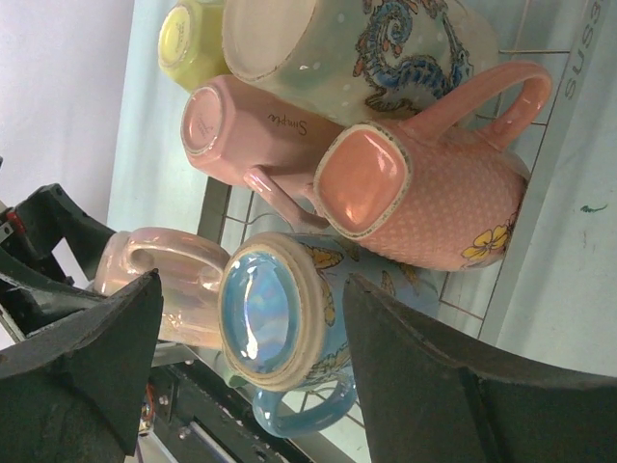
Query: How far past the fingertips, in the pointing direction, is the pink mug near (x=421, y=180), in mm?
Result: Roughly 43 mm.
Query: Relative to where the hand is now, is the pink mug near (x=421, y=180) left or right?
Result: The pink mug near (x=421, y=180)? right.
